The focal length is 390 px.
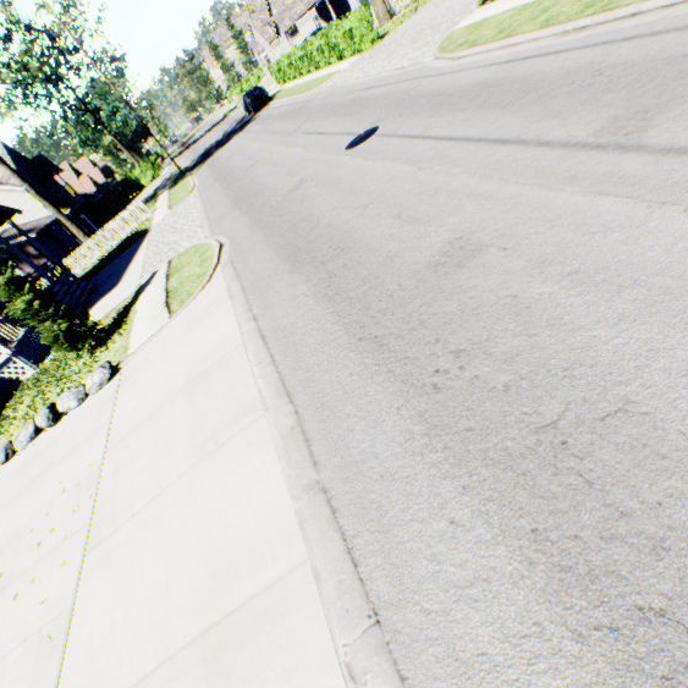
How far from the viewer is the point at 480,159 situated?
22.6 feet

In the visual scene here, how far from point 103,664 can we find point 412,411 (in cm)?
404

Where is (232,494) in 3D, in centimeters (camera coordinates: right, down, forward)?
(-128, 173, 436)

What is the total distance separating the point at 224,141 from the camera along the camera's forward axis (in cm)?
3461

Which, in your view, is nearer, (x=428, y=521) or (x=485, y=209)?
(x=428, y=521)

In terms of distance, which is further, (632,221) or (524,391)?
(632,221)

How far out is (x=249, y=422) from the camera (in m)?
5.13

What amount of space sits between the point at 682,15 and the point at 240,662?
10.5 m

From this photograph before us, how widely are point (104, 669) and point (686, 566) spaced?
16.2 ft

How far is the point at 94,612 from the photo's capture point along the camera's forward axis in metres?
4.24

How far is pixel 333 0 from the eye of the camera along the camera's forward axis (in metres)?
47.2

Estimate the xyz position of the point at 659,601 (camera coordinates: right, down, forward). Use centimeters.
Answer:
(173, 142, 218)

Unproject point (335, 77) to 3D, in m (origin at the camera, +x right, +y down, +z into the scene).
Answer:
(-0.55, -15.04, 22.91)

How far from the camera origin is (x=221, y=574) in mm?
3671

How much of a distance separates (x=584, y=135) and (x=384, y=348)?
4209 mm

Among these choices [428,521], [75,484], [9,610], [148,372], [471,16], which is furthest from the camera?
[471,16]

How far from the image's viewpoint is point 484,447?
130 inches

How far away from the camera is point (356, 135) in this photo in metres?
12.3

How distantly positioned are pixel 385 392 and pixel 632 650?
2685 millimetres

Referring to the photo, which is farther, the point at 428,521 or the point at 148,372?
the point at 148,372

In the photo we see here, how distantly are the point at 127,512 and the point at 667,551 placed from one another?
5786mm

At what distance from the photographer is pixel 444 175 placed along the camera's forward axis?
284 inches

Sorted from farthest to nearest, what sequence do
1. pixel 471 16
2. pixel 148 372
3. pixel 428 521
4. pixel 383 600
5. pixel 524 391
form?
pixel 471 16
pixel 148 372
pixel 524 391
pixel 428 521
pixel 383 600
